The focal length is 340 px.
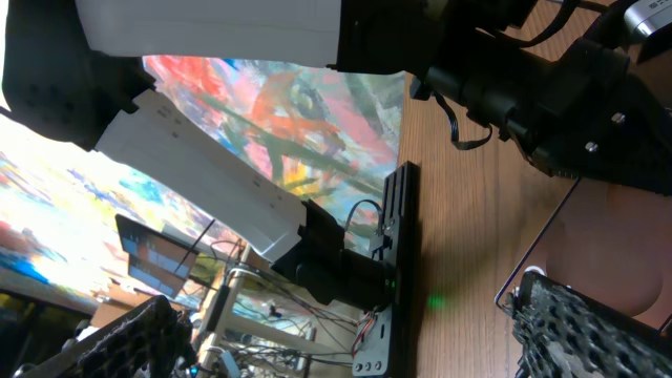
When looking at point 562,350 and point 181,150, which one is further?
point 181,150

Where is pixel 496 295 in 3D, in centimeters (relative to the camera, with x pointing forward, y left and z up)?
(30.5, -14.7, -9.7)

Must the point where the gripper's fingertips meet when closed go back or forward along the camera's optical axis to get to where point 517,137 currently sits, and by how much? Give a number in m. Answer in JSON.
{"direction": "forward", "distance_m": 0.120}

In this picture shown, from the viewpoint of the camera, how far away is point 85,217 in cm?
200.6

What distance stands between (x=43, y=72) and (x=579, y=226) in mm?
399

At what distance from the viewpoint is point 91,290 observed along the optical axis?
3.23 m

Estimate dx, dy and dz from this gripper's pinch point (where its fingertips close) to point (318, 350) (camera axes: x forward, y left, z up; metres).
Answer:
(1.510, 0.067, -0.735)

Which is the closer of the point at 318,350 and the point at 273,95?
the point at 273,95

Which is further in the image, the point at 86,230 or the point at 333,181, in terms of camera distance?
the point at 86,230

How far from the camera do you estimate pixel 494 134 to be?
403mm

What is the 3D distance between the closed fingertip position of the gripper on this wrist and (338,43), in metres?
0.19

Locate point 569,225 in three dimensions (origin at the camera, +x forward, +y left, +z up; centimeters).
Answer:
(27.0, -19.0, -3.0)

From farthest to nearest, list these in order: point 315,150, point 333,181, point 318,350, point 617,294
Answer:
point 318,350
point 333,181
point 315,150
point 617,294

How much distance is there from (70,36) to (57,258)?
129.78 inches

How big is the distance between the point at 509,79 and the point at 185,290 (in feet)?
7.98

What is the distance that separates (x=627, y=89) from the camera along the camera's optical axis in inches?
7.47

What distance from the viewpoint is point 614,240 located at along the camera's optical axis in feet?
0.77

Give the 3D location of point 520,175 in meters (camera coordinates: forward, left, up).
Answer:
(0.340, -0.188, 0.012)

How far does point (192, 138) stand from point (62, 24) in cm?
11.3

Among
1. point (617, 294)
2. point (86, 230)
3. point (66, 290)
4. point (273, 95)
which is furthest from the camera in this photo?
point (66, 290)

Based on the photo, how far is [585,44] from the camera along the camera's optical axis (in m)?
0.19

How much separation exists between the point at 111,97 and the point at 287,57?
0.14 m

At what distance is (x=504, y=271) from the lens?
0.31 metres

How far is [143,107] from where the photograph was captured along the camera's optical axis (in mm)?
272

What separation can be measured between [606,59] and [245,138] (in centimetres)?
106.3

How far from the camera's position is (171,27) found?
0.746ft

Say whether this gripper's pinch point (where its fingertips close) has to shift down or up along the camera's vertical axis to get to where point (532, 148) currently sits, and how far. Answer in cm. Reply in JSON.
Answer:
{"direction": "up", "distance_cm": 5.9}
